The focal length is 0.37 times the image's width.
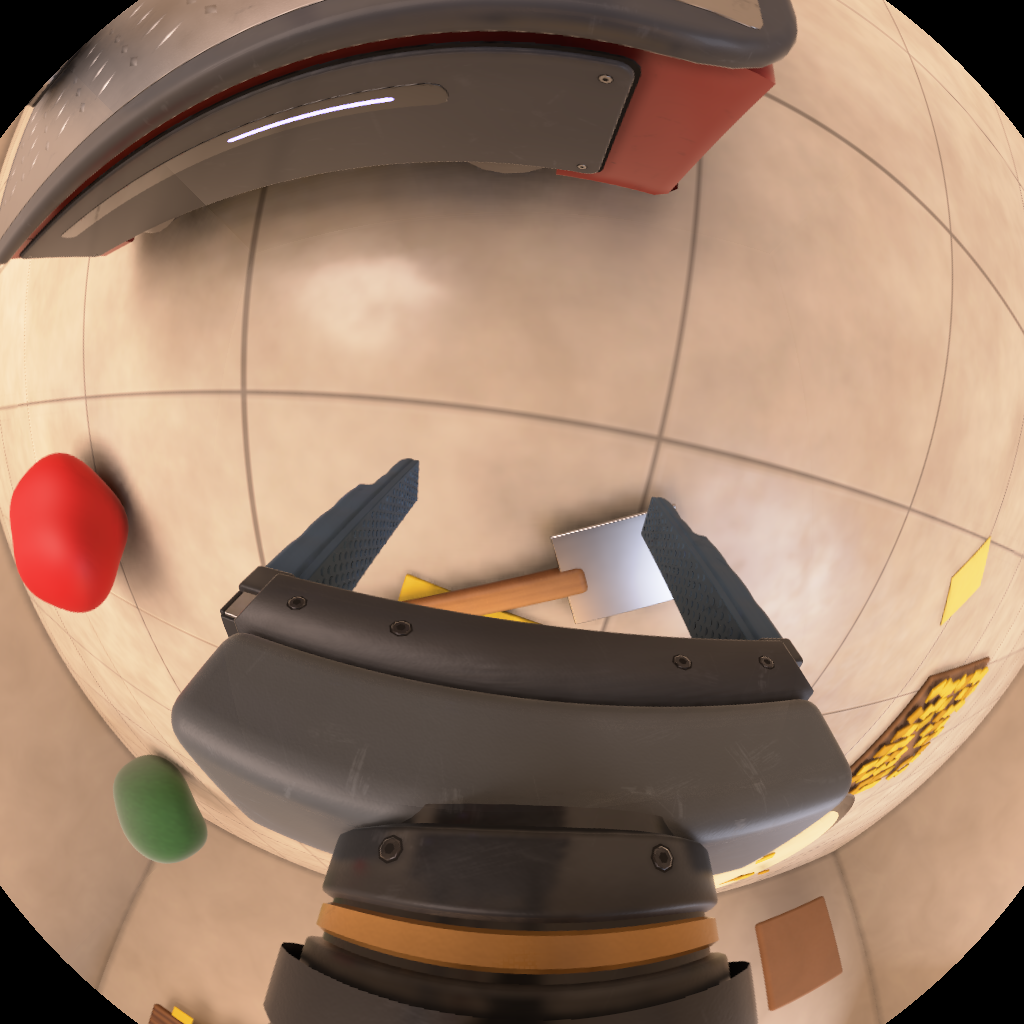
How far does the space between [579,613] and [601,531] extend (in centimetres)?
7.9

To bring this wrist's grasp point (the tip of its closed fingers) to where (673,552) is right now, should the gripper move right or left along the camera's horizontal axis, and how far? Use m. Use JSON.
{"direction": "right", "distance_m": 0.061}

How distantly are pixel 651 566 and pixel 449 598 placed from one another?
0.555 ft

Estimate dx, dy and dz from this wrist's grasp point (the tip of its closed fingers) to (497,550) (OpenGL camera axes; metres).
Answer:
(-0.024, -0.039, -0.104)

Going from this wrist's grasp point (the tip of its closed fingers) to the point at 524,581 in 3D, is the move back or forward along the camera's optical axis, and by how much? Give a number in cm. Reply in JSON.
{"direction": "forward", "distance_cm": 9.5}

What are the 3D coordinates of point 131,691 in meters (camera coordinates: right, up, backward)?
(-1.010, -0.476, -0.567)

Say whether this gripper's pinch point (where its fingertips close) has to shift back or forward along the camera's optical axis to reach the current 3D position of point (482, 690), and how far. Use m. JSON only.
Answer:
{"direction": "back", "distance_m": 0.146}

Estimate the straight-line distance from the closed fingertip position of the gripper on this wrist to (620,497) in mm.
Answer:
107

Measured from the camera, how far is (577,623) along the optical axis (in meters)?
0.32

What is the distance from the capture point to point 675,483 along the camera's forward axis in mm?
280

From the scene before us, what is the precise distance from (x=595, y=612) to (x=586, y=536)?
0.07 metres

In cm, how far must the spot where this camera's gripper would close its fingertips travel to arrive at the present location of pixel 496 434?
8.5

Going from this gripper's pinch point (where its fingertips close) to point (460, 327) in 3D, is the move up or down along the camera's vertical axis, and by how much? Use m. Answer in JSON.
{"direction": "up", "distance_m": 0.121}

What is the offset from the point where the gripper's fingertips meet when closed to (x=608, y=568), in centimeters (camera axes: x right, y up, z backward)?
(6.5, -5.3, -8.7)

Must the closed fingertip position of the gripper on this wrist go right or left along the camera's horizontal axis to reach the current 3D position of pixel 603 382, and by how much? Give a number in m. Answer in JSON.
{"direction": "right", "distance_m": 0.052}

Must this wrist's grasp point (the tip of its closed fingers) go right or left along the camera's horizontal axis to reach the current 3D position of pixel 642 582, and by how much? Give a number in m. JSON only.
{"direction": "right", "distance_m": 0.095}

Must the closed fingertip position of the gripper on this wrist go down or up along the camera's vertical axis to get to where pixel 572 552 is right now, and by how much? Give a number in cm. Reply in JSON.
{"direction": "down", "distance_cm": 3.9}

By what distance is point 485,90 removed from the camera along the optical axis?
0.08m

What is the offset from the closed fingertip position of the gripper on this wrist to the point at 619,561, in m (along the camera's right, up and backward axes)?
(0.073, -0.047, -0.084)

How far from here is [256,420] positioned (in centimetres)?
27.6
